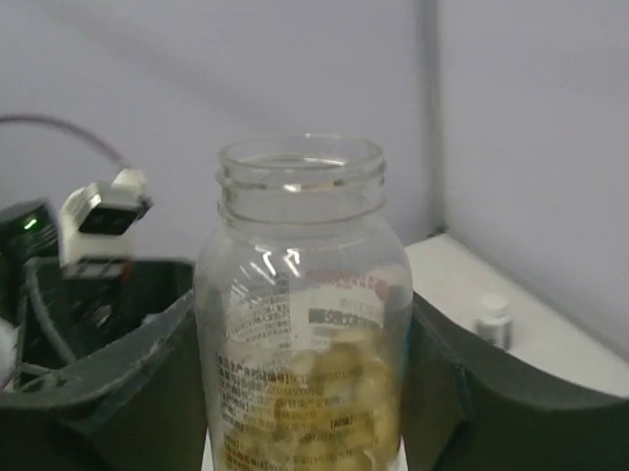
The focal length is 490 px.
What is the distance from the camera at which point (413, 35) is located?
37.07 inches

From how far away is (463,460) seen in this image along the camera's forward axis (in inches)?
3.11

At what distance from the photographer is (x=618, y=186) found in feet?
2.106

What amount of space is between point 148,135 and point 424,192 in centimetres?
60.2

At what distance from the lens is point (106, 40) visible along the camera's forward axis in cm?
76.8

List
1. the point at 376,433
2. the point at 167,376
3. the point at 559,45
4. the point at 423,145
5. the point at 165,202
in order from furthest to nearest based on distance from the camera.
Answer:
the point at 423,145 > the point at 165,202 > the point at 559,45 > the point at 376,433 > the point at 167,376

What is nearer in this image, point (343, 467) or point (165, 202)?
point (343, 467)

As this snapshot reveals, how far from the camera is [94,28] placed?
754 millimetres

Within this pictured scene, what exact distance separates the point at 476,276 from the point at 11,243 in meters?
0.761

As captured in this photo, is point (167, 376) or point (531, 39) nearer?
point (167, 376)

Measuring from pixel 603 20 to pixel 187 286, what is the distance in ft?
1.916

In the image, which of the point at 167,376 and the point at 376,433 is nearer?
the point at 167,376

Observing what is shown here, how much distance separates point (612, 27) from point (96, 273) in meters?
0.638

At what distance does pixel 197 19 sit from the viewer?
31.58 inches

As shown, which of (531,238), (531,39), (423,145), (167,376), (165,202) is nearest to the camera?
(167,376)

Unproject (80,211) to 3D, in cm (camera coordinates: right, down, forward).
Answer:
(-18.4, -1.9, 38.1)

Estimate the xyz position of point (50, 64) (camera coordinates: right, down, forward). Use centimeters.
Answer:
(-41.4, -26.8, 75.4)

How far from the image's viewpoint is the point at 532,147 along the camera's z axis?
774 millimetres

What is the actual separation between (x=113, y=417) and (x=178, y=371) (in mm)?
33

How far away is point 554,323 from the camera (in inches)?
30.43

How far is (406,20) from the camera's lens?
36.41 inches

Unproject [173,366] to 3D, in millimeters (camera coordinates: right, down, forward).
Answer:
(-27, 25, 94)

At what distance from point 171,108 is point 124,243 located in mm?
500
